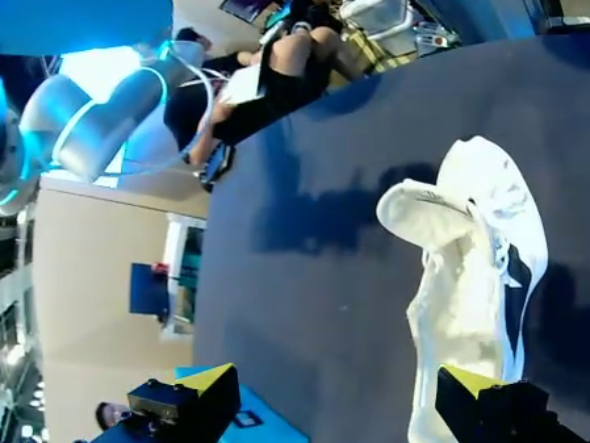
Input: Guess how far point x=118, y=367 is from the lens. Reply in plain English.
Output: Point x=118, y=367 appears at a camera distance of 76.6 inches.
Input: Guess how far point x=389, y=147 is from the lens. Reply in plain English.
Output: Point x=389, y=147 appears at a camera distance of 14.7 inches.
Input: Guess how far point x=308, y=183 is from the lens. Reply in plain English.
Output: Point x=308, y=183 appears at a camera distance of 20.2 inches.
